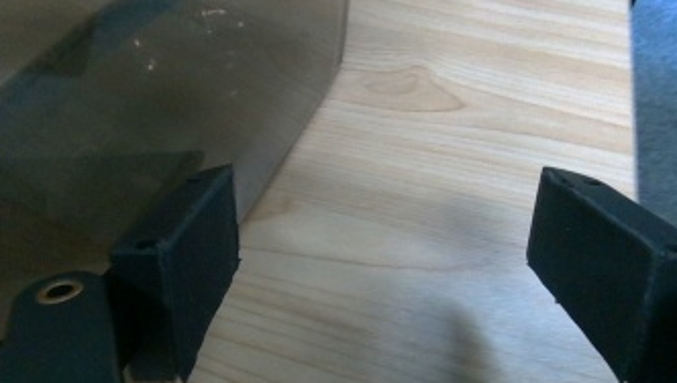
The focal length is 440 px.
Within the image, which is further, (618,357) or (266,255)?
(266,255)

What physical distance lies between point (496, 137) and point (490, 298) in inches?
2.40

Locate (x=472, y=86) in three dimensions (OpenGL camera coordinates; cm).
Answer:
(5.3, 4.2, -17.4)

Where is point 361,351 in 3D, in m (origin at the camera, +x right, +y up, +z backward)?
(0.006, -0.043, -0.122)

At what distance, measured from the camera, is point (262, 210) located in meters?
0.146

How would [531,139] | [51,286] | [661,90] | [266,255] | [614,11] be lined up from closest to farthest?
[51,286] < [266,255] < [531,139] < [614,11] < [661,90]

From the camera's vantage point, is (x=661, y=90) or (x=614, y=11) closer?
(x=614, y=11)

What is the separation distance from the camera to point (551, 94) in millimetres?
171

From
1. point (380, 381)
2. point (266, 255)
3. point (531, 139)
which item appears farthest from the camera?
point (531, 139)

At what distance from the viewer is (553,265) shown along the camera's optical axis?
0.302 feet

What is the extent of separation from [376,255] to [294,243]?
0.084ft

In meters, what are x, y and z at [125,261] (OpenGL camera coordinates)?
(-0.031, -0.010, -0.066)

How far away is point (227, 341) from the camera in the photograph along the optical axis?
0.124 m

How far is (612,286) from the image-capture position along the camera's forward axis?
0.074 m

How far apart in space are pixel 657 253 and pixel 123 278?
0.079 metres

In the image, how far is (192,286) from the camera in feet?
0.247

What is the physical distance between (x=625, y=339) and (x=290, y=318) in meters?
0.082

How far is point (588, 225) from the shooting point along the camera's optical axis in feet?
0.265

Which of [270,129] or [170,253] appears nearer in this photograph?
[170,253]

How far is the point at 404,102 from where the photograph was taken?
0.171 m

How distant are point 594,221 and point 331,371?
7.5 cm

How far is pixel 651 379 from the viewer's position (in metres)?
0.071
